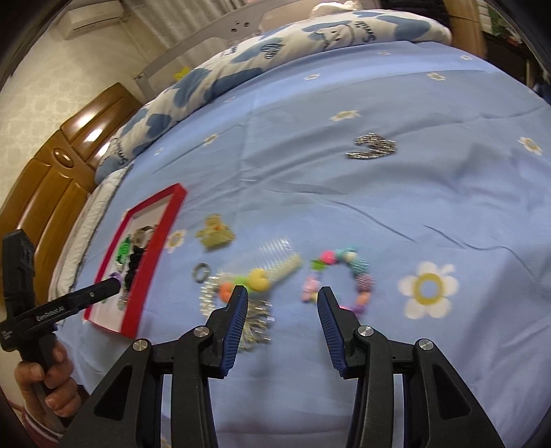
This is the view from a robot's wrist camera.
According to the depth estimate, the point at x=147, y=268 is 27 cm from the camera.
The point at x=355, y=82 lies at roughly 37 cm from the camera.
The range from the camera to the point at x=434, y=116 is 23 cm.
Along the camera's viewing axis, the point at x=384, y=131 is 25 cm out.
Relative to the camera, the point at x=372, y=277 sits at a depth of 15 cm.
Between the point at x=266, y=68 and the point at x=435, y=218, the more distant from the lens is the point at x=266, y=68.
